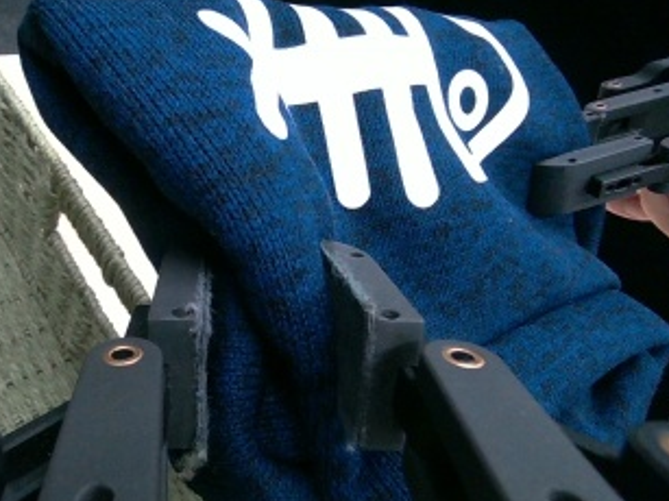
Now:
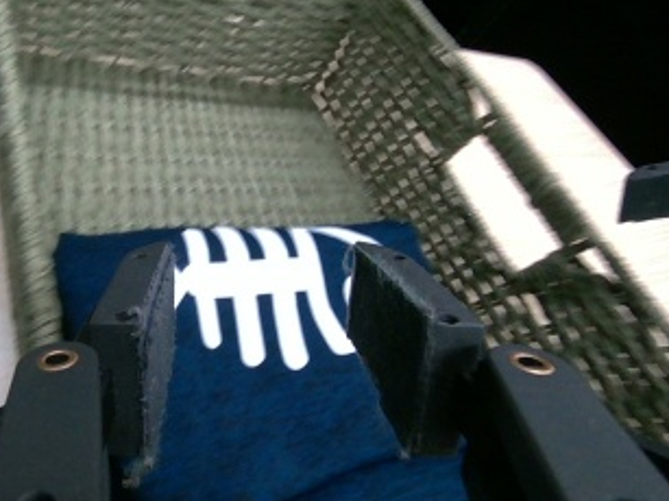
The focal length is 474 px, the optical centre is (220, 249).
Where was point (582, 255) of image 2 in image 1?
hidden
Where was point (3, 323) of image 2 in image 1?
out of view
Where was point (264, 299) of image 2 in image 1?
out of view
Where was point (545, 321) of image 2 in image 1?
hidden
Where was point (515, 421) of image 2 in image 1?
on the gripper
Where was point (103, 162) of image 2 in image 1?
out of view
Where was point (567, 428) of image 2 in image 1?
on the gripper
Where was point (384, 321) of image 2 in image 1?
on the gripper
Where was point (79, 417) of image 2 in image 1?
on the gripper
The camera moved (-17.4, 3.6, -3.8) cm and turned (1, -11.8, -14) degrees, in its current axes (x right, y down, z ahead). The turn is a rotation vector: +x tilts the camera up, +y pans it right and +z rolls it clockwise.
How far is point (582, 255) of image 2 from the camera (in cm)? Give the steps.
Match in image 1: hidden, so can't triangulate
Depth ≈ 22.9 cm
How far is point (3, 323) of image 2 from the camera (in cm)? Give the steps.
Match in image 1: out of view, so can't triangulate
Depth ≈ 22.5 cm
